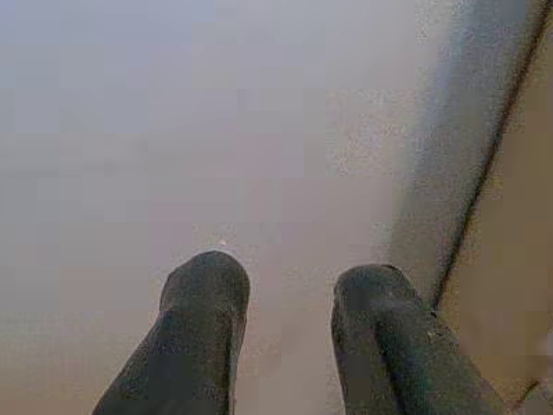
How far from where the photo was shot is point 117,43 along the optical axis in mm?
344

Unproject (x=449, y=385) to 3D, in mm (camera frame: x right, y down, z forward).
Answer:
(20, 20, 65)

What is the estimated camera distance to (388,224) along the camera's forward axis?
0.568m

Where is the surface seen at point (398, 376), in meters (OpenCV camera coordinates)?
(0.014, 0.020, 0.067)

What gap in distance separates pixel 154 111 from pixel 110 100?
0.104 feet

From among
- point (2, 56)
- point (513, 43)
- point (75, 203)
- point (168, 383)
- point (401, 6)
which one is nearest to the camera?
point (168, 383)

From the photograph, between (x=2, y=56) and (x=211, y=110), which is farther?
(x=211, y=110)

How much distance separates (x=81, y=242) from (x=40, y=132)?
3.37 inches

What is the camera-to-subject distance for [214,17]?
0.372 m

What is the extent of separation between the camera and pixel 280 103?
1.414 ft

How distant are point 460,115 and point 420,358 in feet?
1.697

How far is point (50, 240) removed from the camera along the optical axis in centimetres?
37.6

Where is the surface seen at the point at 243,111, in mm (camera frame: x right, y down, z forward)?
(-25, -69, 416)

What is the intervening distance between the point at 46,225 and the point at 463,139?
0.400 m

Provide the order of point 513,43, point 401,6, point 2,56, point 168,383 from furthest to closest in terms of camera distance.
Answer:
point 513,43 > point 401,6 > point 2,56 > point 168,383

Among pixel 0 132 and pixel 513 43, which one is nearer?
pixel 0 132

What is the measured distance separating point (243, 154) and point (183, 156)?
50 millimetres

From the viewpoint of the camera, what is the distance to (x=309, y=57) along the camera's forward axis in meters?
0.426

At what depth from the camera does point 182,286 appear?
0.285ft

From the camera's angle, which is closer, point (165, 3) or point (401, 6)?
point (165, 3)

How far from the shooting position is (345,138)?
48.2 cm

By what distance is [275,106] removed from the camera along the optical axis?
42.9 centimetres

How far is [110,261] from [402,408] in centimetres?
37.2
